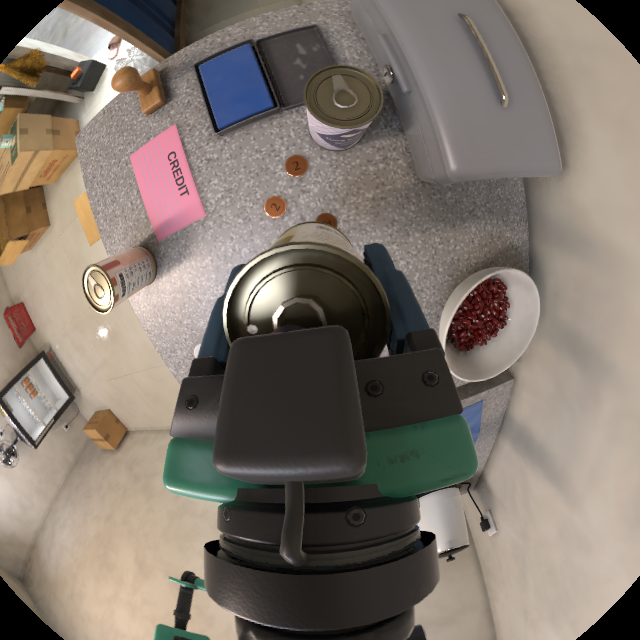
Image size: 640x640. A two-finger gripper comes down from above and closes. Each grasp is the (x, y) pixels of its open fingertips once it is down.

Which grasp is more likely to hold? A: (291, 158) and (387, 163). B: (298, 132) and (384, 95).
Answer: B

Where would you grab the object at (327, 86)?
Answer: [[292, 101], [386, 121]]

